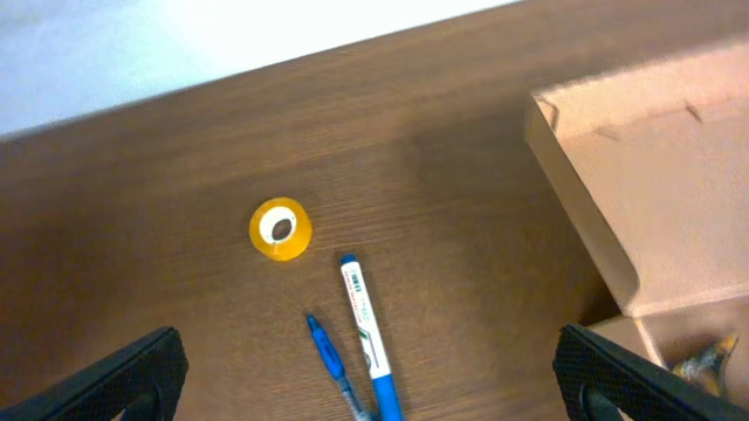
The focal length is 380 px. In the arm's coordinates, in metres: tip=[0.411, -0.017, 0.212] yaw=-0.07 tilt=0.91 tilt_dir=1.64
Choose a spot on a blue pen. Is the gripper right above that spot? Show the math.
Blue pen: at (329, 354)
Spot straight below the gripper: (423, 375)
Error right in the image ≈ -0.073 m
Error up in the image ≈ 0.015 m
Image right, in the arm's axes = (cos(yaw), sin(yaw)) = (cos(-0.07), sin(-0.07)) = (0.998, -0.070)
Image up, in the arm's axes = (-sin(yaw), cos(yaw)) = (0.070, 0.998)
Move = error right · image right + error up · image up = -0.073 · (0.998, -0.070) + 0.015 · (0.070, 0.998) = (-0.072, 0.020) m
New position = tip + move = (0.411, -0.017) + (-0.072, 0.020) = (0.339, 0.003) m
Length of the move = √((-0.072)² + 0.020²) = 0.075 m
Lined up (within 0.02 m)? 0.075 ≥ 0.02, so no
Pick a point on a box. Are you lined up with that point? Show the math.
Box: at (638, 129)
Spot straight below the gripper: (423, 375)
Error right in the image ≈ 0.160 m
Error up in the image ≈ 0.154 m
Image right, in the arm's axes = (cos(yaw), sin(yaw)) = (cos(-0.07), sin(-0.07)) = (0.998, -0.070)
Image up, in the arm's axes = (-sin(yaw), cos(yaw)) = (0.070, 0.998)
Move = error right · image right + error up · image up = 0.160 · (0.998, -0.070) + 0.154 · (0.070, 0.998) = (0.170, 0.142) m
New position = tip + move = (0.411, -0.017) + (0.170, 0.142) = (0.581, 0.125) m
Length of the move = √(0.170² + 0.142²) = 0.222 m
Lined up (within 0.02 m)? 0.222 ≥ 0.02, so no
